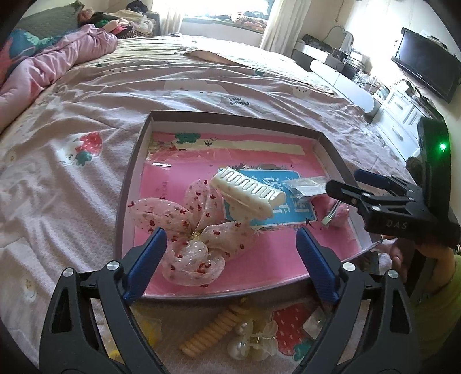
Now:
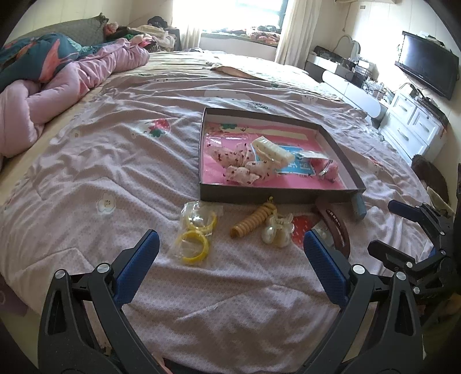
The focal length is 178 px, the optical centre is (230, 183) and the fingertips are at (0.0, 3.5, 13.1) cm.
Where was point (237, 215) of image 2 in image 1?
[187, 326]
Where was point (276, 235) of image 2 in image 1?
[250, 353]
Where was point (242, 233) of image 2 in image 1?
[195, 355]
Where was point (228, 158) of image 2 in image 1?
[169, 224]
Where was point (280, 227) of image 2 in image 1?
[255, 348]
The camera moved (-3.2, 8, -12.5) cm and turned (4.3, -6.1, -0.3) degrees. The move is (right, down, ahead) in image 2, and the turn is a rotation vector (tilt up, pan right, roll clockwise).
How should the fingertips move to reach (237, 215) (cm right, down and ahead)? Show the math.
Match in image 1: (187, 326)
Lens distortion: too large to triangulate
Depth by eye ≈ 22.7 cm
Right of the camera = (x − centre x) × depth / focal length = (237 − 230) × 22.7 / 178 = 0.9 cm
Down from the camera = (y − centre y) × depth / focal length = (215 − 183) × 22.7 / 178 = 4.1 cm
Offset = (right, down, depth) − fingertips = (0.9, 4.1, 22.7) − (0.0, 3.5, 13.1) = (0.9, 0.6, 9.6) cm
Between the fingers? no
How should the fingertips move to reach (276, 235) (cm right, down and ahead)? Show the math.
Match in image 1: (250, 353)
Lens distortion: too large to triangulate
Depth by eye ≈ 20.4 cm
Right of the camera ≈ 5.7 cm
Down from the camera ≈ 6.2 cm
Offset = (right, down, depth) − fingertips = (5.7, 6.2, 20.4) − (0.0, 3.5, 13.1) = (5.7, 2.7, 7.3) cm
Between the fingers? no
